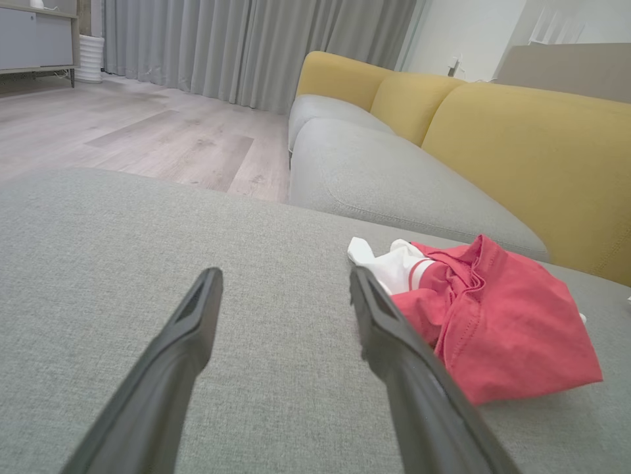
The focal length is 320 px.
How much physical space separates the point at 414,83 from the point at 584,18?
0.819 m

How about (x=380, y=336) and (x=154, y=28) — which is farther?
(x=154, y=28)

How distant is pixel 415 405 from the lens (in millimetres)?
66

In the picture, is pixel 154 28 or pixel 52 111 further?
pixel 154 28

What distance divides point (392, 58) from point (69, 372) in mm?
3978

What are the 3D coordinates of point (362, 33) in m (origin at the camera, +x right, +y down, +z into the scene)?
(0.475, -2.067, 3.383)

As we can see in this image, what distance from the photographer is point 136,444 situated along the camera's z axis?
51 millimetres

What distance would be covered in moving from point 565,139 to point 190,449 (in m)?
1.070

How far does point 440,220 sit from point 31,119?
202.7 cm

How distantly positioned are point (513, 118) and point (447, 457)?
50.11 inches

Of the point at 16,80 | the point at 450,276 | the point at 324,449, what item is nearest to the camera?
the point at 324,449

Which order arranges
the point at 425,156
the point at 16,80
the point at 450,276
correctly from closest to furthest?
the point at 450,276
the point at 425,156
the point at 16,80

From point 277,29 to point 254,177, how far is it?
2441 millimetres

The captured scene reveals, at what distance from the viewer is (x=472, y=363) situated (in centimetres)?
22.2

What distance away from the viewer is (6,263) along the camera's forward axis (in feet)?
0.742

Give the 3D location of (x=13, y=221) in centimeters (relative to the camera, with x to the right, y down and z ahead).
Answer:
(-28.6, -1.6, 27.4)

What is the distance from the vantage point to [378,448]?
0.189 meters

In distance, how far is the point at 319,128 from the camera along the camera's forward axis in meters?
1.353

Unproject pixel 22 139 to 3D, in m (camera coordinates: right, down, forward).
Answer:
(-1.309, -0.444, 1.306)

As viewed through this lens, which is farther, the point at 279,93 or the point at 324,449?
the point at 279,93

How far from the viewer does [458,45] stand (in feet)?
7.391

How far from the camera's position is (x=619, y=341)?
36.8 cm

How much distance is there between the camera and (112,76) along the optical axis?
3172 millimetres
